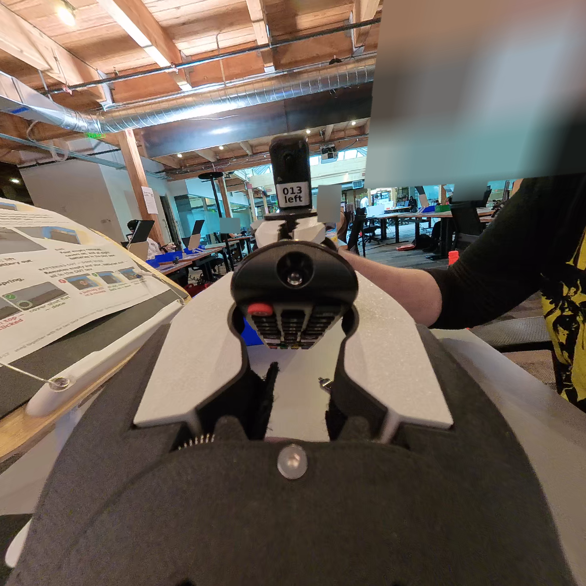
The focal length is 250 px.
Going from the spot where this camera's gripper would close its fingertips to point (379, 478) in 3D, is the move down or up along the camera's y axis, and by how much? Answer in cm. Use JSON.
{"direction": "down", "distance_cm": 4.5}

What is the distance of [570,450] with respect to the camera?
25.6 cm

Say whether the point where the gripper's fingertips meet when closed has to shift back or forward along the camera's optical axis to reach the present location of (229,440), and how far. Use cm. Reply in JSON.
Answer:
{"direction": "back", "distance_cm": 8.8}

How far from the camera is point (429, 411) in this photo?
0.202ft

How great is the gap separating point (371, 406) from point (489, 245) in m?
0.441

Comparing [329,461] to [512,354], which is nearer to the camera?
[329,461]

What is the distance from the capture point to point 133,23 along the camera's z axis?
7.898ft

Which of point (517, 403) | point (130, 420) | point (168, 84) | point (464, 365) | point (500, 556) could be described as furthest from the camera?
point (168, 84)

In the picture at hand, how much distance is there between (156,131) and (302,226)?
5.266 m

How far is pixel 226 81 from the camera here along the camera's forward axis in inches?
141.21

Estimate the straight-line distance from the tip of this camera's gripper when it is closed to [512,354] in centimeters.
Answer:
203.9

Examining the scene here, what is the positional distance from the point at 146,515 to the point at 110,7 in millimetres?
3751

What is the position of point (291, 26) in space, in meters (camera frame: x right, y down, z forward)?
(-0.022, -3.488, 3.213)

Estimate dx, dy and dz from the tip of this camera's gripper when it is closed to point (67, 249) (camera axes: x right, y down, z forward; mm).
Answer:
(-300, -48, 183)

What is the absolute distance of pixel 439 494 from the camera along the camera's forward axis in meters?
0.045

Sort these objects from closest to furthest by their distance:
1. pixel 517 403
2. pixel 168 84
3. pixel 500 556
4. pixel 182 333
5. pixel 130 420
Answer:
pixel 500 556 < pixel 130 420 < pixel 182 333 < pixel 517 403 < pixel 168 84

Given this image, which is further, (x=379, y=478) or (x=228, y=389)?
(x=228, y=389)

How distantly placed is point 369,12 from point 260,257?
4156 millimetres

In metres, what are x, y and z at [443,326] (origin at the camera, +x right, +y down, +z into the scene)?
(0.273, 0.060, 0.445)

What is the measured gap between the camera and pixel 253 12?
2.490 m

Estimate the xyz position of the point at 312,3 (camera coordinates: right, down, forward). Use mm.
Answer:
(239, -3454, 2936)

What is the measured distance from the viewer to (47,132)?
394.7cm

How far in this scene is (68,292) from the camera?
27.2 cm

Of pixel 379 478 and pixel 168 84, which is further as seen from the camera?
pixel 168 84

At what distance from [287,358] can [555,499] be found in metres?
0.381

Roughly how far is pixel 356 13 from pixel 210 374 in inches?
180.73

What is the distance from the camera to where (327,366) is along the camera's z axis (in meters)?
0.459
